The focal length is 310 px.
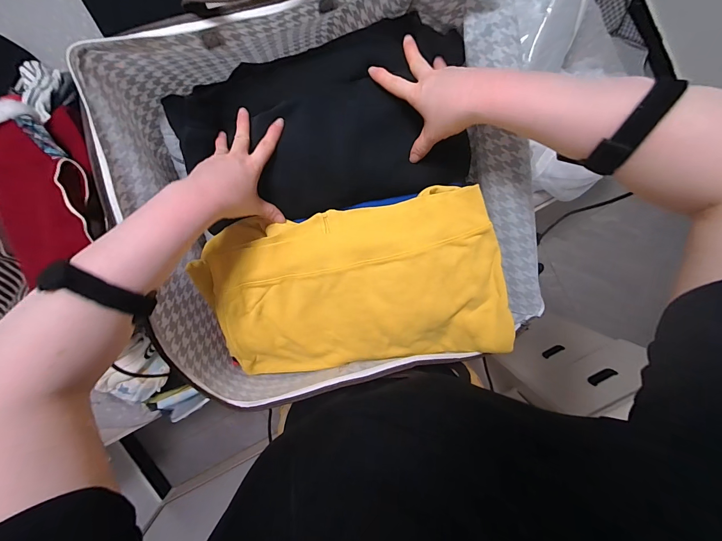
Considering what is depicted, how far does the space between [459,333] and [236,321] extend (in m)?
0.310

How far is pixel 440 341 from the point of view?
1.441 feet

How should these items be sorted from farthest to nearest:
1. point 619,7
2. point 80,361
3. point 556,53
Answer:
1. point 619,7
2. point 556,53
3. point 80,361

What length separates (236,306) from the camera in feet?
1.409

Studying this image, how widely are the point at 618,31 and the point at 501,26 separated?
1.723 metres

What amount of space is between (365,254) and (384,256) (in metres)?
0.025

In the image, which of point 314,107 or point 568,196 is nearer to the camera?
point 314,107

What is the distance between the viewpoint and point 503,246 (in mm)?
412

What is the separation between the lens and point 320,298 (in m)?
0.435

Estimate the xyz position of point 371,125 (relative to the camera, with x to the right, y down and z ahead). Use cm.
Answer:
(1.4, -18.7, 40.1)

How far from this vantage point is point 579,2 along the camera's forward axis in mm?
678

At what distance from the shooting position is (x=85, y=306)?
256 mm

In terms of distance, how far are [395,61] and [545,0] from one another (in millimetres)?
539

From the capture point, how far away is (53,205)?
463 mm

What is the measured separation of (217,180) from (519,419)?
447 millimetres

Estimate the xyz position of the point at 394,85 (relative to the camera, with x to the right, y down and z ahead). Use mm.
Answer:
(40, -224, 374)

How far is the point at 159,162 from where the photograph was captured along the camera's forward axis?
0.492 meters

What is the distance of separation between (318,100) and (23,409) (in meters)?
0.406

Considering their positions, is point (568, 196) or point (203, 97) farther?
point (568, 196)

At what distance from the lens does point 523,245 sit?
40.1cm

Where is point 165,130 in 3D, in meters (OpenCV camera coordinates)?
(-0.275, -0.197, 0.435)

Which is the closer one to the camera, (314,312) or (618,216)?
(314,312)

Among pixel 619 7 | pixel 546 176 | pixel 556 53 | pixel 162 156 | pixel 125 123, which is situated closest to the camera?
pixel 125 123
